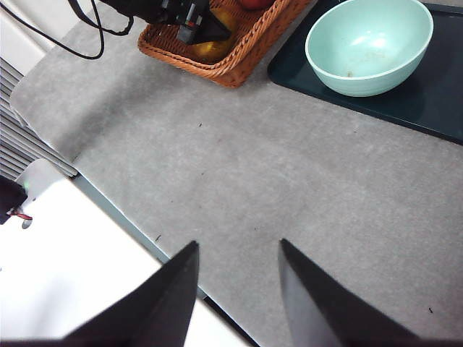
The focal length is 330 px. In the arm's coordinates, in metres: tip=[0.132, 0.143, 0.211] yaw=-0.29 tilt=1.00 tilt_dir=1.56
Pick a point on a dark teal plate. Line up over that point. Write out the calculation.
Dark teal plate: pixel (427, 104)
Where the gripper would land: (330, 324)
Error right in the picture: about 0.125 m
Error up in the picture: about 0.195 m
Picture right, in the arm's axes = (cos(yaw), sin(yaw)) = (cos(-0.29), sin(-0.29)) = (0.958, -0.286)
Picture up, in the arm's axes = (-sin(yaw), cos(yaw)) = (0.286, 0.958)
Move = error right * picture right + error up * picture up = 0.125 * (0.958, -0.286) + 0.195 * (0.286, 0.958) = (0.176, 0.151) m
Goal = tip + move = (0.132, 0.143) + (0.176, 0.151) = (0.308, 0.294) m
Length of the move = sqrt(0.176^2 + 0.151^2) = 0.232 m
Lined up before moving (within 0.02 m)? 0.232 >= 0.02, so no
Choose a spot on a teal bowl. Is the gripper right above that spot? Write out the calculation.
Teal bowl: pixel (365, 46)
Where the gripper would land: (330, 324)
Error right in the picture: about 0.087 m
Error up in the picture: about 0.292 m
Picture right, in the arm's axes = (cos(yaw), sin(yaw)) = (cos(-0.29), sin(-0.29)) = (0.958, -0.286)
Picture up, in the arm's axes = (-sin(yaw), cos(yaw)) = (0.286, 0.958)
Move = error right * picture right + error up * picture up = 0.087 * (0.958, -0.286) + 0.292 * (0.286, 0.958) = (0.167, 0.255) m
Goal = tip + move = (0.132, 0.143) + (0.167, 0.255) = (0.299, 0.398) m
Length of the move = sqrt(0.167^2 + 0.255^2) = 0.305 m
Lined up (within 0.02 m)? 0.305 >= 0.02, so no
